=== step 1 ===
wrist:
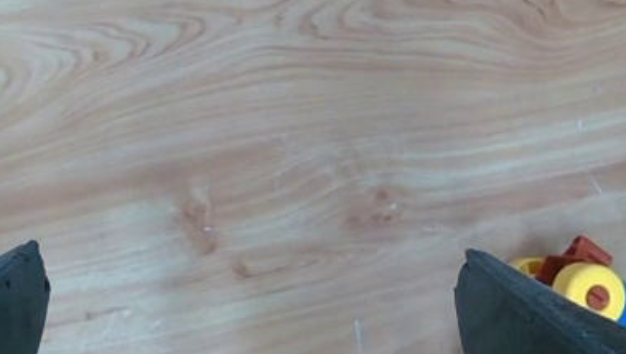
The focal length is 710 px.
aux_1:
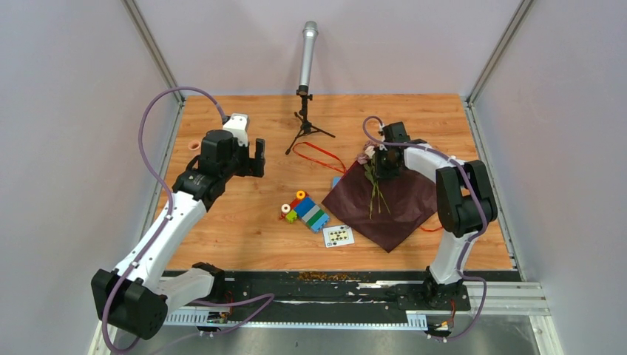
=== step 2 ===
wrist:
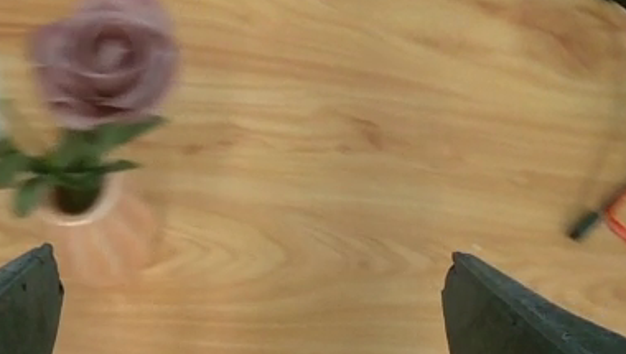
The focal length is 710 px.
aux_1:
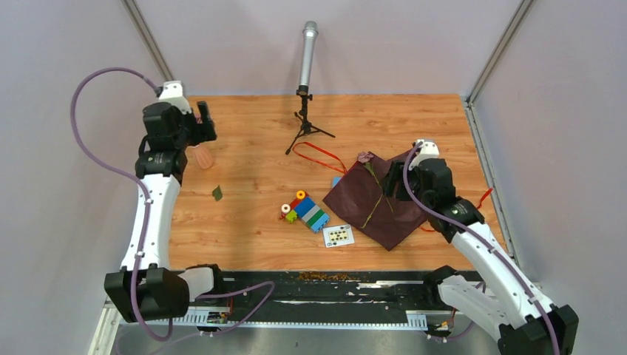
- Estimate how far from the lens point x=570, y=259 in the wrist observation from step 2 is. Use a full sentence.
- The photo places point x=570, y=259 in the wrist observation from step 2 at a depth of 45.8 centimeters.
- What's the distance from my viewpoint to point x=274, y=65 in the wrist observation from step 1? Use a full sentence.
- From the look of it, point x=274, y=65 in the wrist observation from step 1 is 36.0 centimeters from the camera.
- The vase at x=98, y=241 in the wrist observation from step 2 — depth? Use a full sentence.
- From where the picture was taken, the vase at x=98, y=241 in the wrist observation from step 2 is about 31.7 centimeters away.
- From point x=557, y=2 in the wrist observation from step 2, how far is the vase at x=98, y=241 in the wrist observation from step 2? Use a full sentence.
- The vector from point x=557, y=2 in the wrist observation from step 2 to the vase at x=98, y=241 in the wrist observation from step 2 has a length of 36.7 centimeters.
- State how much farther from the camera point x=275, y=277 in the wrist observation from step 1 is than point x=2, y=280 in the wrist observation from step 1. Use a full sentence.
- Along the depth axis, point x=275, y=277 in the wrist observation from step 1 lies beyond point x=2, y=280 in the wrist observation from step 1 by 22.8 centimeters.
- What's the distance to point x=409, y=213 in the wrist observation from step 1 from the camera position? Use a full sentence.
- From the look of it, point x=409, y=213 in the wrist observation from step 1 is 35.7 centimeters from the camera.
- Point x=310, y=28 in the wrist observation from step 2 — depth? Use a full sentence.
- Point x=310, y=28 in the wrist observation from step 2 lies at roughly 48.0 centimeters from the camera.
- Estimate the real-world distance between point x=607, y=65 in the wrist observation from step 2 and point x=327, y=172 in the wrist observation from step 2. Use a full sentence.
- The distance from point x=607, y=65 in the wrist observation from step 2 to point x=327, y=172 in the wrist observation from step 2 is 21.3 centimeters.
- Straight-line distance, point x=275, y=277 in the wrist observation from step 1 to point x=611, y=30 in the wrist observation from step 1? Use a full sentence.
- Point x=275, y=277 in the wrist observation from step 1 and point x=611, y=30 in the wrist observation from step 1 are 21.6 centimeters apart.
